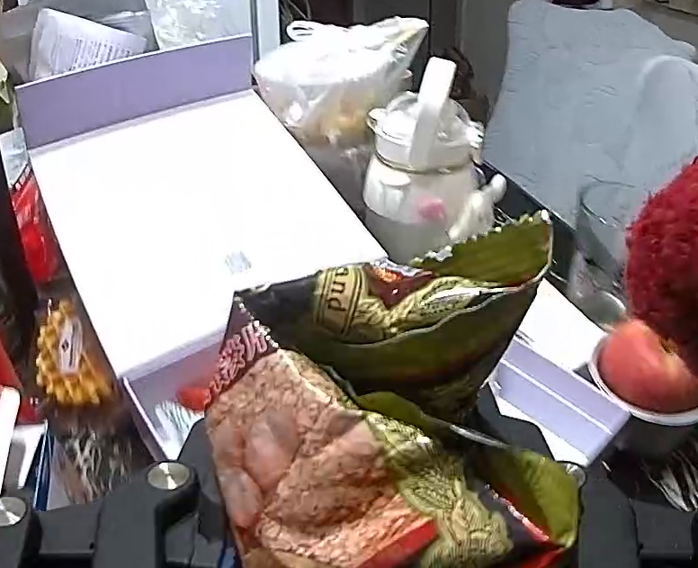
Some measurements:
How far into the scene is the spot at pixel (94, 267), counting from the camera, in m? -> 0.356
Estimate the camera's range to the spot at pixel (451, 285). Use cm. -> 7.7
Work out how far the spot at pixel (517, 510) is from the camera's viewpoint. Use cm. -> 7.3
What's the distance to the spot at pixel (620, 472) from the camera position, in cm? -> 32.1
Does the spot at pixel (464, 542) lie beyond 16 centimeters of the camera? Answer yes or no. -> no
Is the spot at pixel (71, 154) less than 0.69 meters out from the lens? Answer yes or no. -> yes
